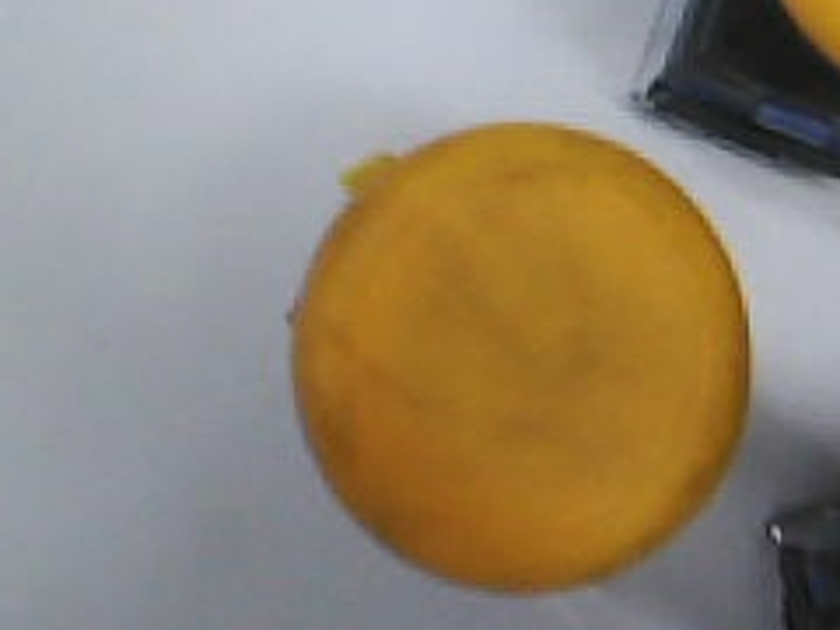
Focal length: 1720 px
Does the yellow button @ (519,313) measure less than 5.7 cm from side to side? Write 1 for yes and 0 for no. 1
